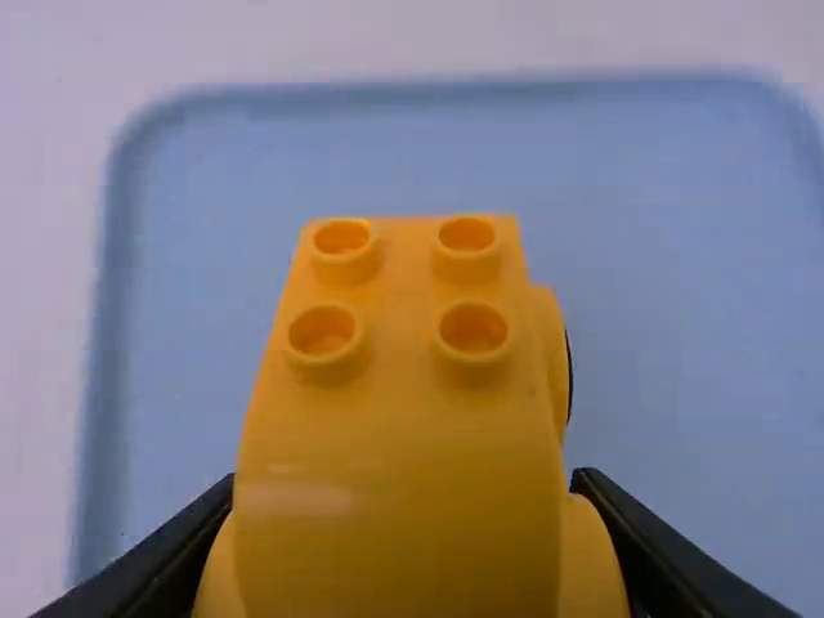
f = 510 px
Q: Guess how far the tray at <664, 193> is from the lens.
A: 18.7 cm
Q: The distance from the gripper fingertips to the orange-yellow hollow plastic block at <402, 479> is what?
A: 4.2 cm
Q: For a straight-on approach to the tray at <664, 193>, what lateral and vertical repositioning does the gripper need first?
A: right 9.2 cm, up 3.2 cm
